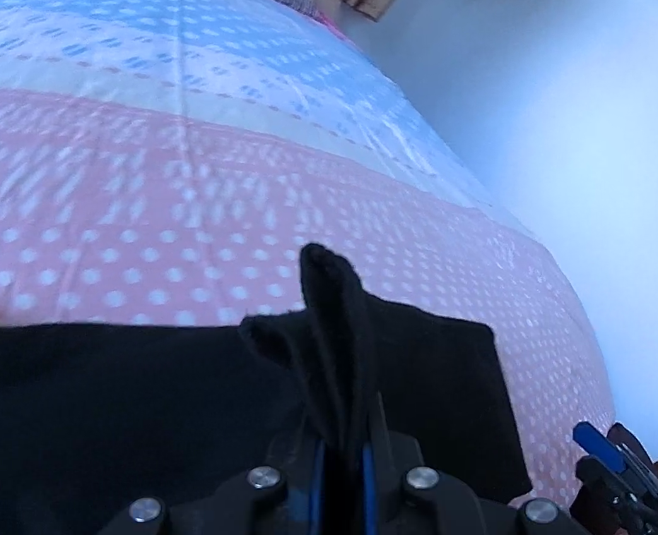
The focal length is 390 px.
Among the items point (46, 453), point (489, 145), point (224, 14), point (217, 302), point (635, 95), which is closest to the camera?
point (46, 453)

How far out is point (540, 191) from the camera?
1.44 metres

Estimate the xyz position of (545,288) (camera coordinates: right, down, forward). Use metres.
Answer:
(0.355, 0.028, 0.563)

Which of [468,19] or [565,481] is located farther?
[468,19]

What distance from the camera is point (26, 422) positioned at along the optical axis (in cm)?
10.5

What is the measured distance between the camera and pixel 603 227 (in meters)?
1.22

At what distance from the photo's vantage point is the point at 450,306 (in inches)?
13.36

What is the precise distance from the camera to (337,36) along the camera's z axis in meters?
1.22

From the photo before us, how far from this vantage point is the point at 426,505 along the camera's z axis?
0.210ft

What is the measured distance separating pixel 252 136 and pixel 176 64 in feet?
0.49

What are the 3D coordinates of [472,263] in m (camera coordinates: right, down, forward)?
(0.176, -0.008, 0.454)

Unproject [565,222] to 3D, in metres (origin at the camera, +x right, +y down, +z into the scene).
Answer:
(0.954, -0.205, 1.349)

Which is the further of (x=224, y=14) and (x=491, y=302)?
(x=224, y=14)

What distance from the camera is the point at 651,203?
107.0cm

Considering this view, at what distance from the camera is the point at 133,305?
7.08 inches

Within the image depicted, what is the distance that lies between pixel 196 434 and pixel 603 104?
71.29 inches

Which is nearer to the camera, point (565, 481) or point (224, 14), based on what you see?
point (565, 481)

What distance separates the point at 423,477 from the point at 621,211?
5.182ft

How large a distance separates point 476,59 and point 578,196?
0.93 meters

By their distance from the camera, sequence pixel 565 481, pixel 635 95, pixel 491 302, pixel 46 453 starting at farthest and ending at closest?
pixel 635 95
pixel 491 302
pixel 565 481
pixel 46 453

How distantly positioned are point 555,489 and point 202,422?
329 millimetres

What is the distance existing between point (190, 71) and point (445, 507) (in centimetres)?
46.3

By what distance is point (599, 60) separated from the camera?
4.040 feet
